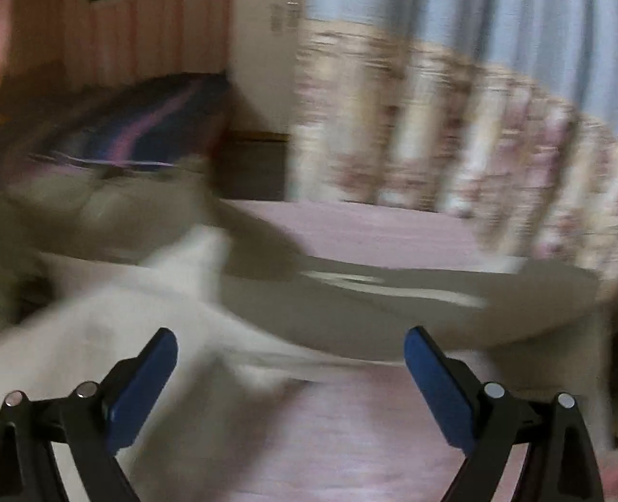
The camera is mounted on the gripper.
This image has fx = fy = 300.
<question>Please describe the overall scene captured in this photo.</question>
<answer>The photo shows an indoor room in which pale and grey-green fabric is spread over a pinkish surface, with two gripper fingers visible at the lower edge. Patterned curtains hang in the background on the right, and a dark striped covering lies on a surface at the upper left. Much of the image is blurred.</answer>
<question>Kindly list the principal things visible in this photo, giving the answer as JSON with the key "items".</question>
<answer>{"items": ["pale and grey-green fabric", "pinkish surface", "patterned curtain", "dark striped covering", "two gripper fingers"]}</answer>
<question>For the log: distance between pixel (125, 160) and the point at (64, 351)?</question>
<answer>113.4 cm.</answer>
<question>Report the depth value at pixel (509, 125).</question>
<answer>31.5 cm.</answer>
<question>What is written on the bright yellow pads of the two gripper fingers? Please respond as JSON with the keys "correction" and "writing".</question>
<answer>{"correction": "The pads of the gripper fingers are blue, not bright yellow.", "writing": null}</answer>
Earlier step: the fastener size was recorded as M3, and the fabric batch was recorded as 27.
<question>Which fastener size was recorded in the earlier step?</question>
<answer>The size was M3.</answer>
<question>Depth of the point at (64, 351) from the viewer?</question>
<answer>14.0 cm.</answer>
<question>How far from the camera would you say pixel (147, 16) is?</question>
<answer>192.0 cm.</answer>
